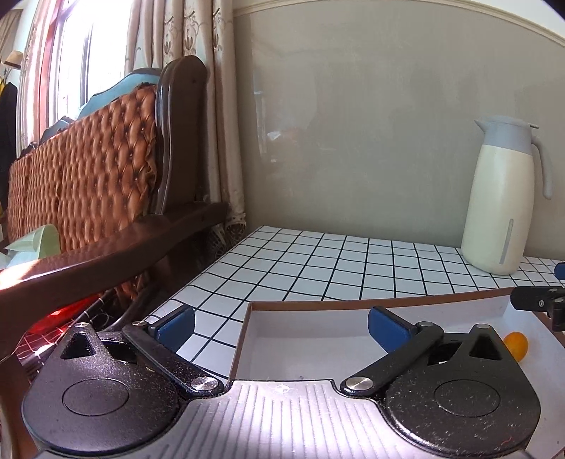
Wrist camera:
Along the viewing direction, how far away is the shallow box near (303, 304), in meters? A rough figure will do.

Roughly 0.25 meters.

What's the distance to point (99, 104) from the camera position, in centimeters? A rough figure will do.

Roughly 55 centimeters.

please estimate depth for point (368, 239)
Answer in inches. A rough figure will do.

That's 20 inches.

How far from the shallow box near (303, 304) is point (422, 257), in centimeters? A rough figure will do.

Around 30 centimeters.

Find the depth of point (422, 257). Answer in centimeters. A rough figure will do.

About 43 centimeters.

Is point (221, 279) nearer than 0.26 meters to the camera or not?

no

